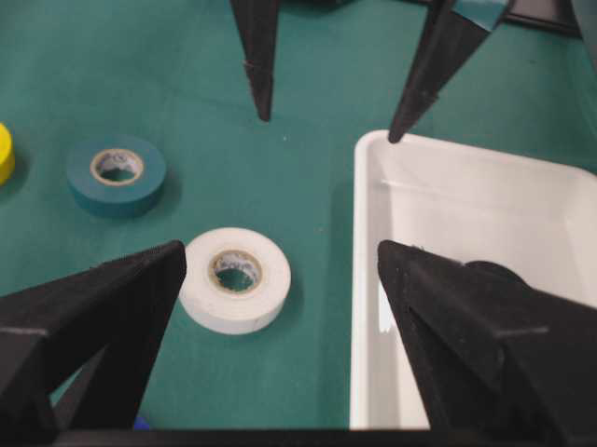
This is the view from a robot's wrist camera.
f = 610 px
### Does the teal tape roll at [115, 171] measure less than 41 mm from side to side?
no

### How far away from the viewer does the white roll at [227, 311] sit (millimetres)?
382

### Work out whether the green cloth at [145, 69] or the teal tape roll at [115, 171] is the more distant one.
green cloth

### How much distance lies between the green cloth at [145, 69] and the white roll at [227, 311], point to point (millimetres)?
268

